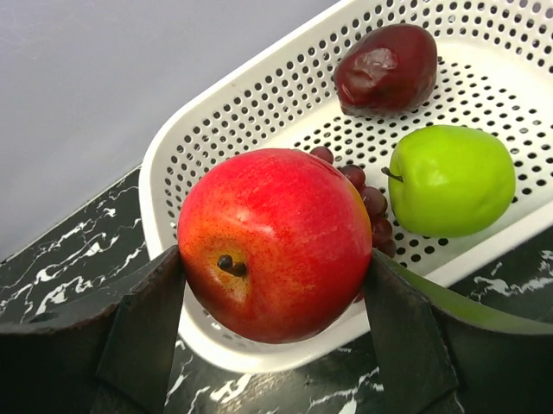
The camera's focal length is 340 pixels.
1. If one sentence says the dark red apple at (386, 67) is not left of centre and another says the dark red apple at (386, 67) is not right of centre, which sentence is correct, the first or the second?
The first
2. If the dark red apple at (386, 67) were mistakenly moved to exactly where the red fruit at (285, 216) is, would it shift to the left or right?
Left
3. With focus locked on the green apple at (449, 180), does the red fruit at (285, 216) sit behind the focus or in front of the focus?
In front of the focus
